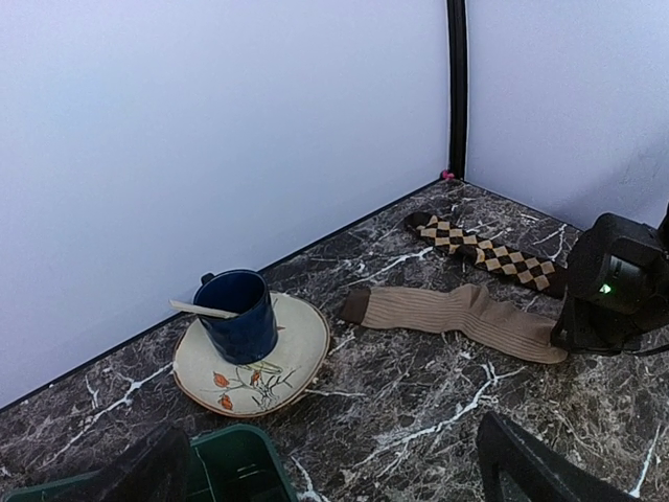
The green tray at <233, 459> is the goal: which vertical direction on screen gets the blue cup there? down
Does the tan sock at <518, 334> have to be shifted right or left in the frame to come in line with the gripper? left
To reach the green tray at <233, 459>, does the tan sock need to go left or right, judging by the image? left
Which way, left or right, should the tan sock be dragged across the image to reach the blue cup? left
